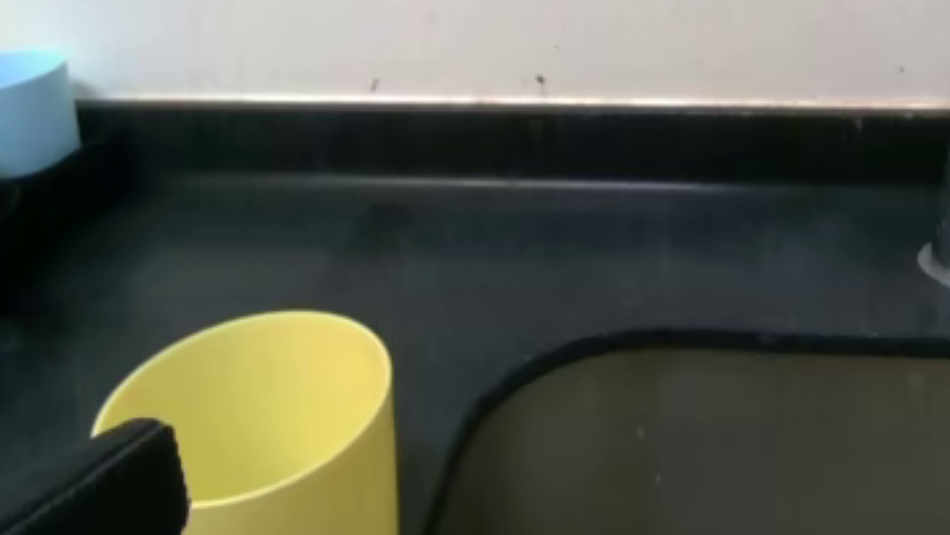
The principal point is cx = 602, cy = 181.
Work out the vector from the gripper's fingertips to the yellow cup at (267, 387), giving x, y, z in cm along the camera axes x right, y down, z forward.
-10.4, 2.9, 17.1
